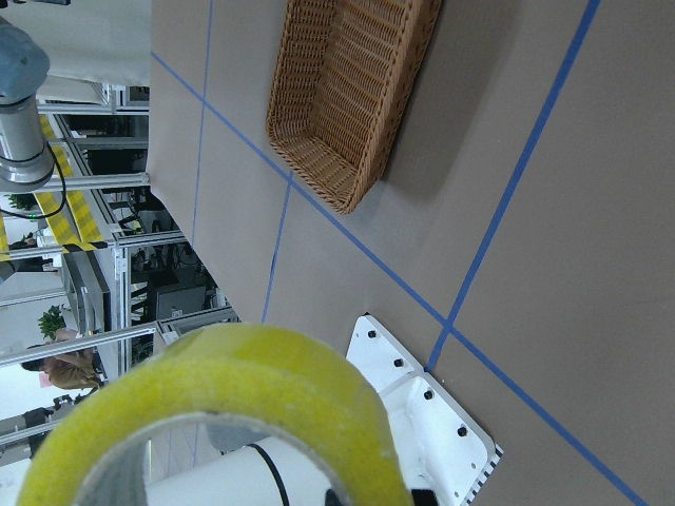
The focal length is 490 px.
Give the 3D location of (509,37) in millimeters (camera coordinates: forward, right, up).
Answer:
(474, 168, 209)

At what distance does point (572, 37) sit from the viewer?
426mm

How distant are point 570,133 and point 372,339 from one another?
1.247 ft

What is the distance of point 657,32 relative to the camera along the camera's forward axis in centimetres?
37.2

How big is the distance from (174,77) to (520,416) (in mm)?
1129

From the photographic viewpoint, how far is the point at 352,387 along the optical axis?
13.9 cm

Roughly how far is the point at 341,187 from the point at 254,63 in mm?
383

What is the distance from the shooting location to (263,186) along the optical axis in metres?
0.935

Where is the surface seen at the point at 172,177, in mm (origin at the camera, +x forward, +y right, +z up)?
(1366, -464, 207)

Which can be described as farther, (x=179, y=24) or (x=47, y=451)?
(x=179, y=24)

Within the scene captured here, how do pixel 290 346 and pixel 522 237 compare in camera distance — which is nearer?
pixel 290 346

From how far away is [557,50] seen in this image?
437mm

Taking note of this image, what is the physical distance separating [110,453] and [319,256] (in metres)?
0.692

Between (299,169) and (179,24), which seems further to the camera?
(179,24)

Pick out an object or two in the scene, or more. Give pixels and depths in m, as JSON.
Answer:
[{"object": "table", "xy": [464, 169], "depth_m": 0.542}]

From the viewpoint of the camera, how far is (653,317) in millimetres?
405

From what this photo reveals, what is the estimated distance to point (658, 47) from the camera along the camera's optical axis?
373 millimetres

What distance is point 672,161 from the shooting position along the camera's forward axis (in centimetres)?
37.8
